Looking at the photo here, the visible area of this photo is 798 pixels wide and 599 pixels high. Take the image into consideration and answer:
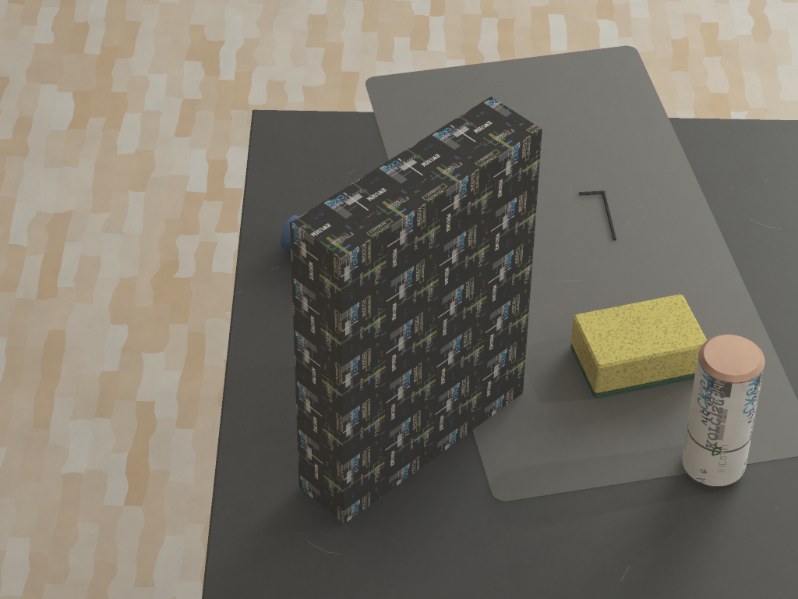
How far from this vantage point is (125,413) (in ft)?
9.24

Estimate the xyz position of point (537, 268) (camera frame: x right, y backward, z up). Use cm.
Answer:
(12.7, -199.3, 2.8)

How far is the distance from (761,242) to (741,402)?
325mm

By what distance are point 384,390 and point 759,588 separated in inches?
13.36

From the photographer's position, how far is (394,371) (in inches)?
67.11

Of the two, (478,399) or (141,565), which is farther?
(141,565)

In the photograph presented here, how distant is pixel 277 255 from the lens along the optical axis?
78.87 inches

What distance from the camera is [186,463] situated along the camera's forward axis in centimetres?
275.7

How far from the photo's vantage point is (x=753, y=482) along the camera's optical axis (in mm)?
1813

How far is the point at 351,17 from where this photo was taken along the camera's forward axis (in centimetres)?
342.0

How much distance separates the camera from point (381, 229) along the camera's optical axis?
1.59 m

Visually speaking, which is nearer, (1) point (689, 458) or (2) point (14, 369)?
(1) point (689, 458)

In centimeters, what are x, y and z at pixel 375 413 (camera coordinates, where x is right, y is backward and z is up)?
(-1.9, -171.7, -9.0)

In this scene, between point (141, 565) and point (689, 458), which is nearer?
point (689, 458)

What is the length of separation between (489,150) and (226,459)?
369mm

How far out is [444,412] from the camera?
179.8 centimetres

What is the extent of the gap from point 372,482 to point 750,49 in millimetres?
1778
